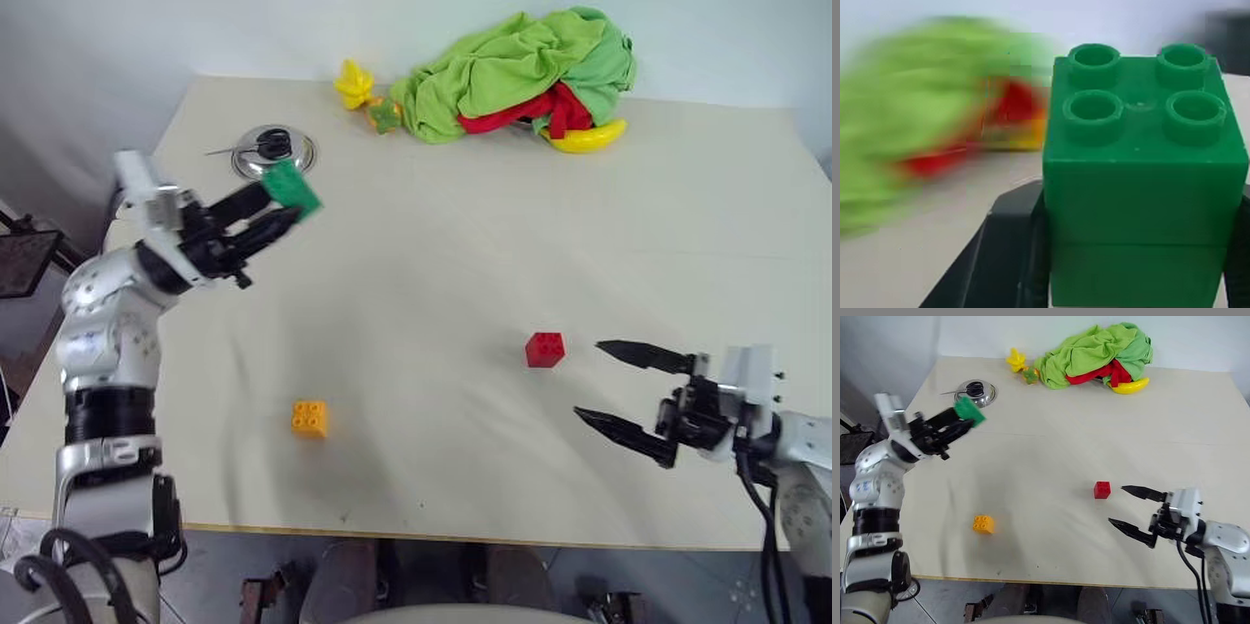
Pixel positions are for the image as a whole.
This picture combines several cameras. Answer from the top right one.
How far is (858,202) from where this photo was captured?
1.560 feet

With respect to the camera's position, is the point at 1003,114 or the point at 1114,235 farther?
the point at 1003,114

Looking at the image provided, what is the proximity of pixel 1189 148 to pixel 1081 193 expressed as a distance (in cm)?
1.9

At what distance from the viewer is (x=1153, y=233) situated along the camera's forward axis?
0.294 feet

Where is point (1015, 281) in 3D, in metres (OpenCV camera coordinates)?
(-0.004, 0.016, 0.068)

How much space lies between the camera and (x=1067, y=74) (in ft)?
0.326

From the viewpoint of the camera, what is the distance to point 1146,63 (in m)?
0.102

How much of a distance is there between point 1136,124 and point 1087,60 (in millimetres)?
19

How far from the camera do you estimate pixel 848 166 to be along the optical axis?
0.476 meters

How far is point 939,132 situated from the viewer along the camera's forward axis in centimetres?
51.4

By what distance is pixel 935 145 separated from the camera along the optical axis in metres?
0.512

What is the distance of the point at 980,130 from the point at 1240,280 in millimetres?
498

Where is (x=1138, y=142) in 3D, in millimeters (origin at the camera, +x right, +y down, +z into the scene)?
(15, -2, 84)

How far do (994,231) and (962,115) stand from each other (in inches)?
18.19

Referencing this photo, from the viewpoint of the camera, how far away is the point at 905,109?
51.1 cm
